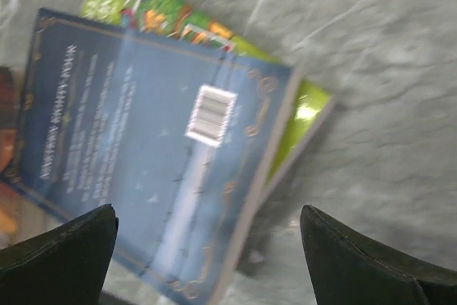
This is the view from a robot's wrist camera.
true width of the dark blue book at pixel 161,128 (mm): 141
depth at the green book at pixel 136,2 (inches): 8.8
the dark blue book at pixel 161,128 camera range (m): 0.199
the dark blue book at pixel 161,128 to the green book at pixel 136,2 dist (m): 0.097
